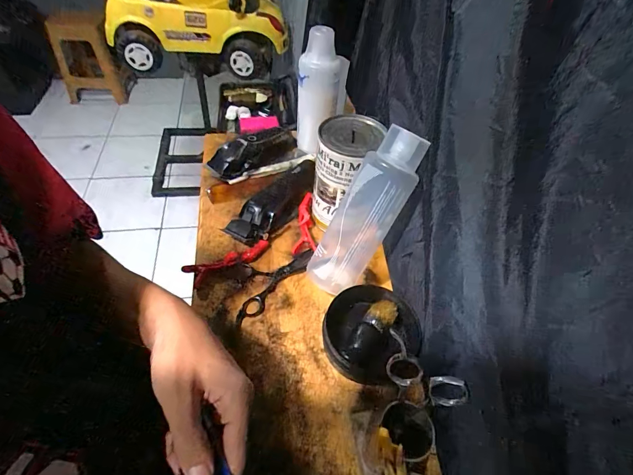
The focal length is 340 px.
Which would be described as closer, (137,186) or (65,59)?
(137,186)

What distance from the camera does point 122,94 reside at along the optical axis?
2248 millimetres

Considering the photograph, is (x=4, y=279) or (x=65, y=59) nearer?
(x=4, y=279)

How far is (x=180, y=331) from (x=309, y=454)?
0.566ft

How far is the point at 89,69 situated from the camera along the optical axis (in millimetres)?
2156

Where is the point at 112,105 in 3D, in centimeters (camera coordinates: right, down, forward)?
(-135.6, -87.8, 226.9)

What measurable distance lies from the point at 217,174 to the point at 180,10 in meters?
1.119

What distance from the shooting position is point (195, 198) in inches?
69.75

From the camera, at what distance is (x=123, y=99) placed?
2.276 m

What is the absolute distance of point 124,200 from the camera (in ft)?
5.730

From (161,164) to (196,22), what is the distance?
80.2cm

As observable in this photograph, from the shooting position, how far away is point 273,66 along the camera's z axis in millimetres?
1461

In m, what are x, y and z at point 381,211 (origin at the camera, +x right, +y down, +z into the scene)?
(0.068, -0.027, 0.354)

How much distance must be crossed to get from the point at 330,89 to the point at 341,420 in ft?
1.475

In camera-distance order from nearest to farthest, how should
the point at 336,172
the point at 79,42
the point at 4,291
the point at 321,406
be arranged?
1. the point at 4,291
2. the point at 321,406
3. the point at 336,172
4. the point at 79,42

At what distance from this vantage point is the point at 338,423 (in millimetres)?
328

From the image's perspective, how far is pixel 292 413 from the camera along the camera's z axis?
33.8 centimetres

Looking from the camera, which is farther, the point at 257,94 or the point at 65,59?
the point at 65,59

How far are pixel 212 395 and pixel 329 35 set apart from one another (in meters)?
0.462

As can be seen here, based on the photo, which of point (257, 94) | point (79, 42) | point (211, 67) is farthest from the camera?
point (79, 42)

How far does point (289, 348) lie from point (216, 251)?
170 mm

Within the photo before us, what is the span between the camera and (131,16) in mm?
1261

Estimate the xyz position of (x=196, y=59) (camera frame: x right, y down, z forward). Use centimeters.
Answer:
(-59.7, -88.2, 169.2)
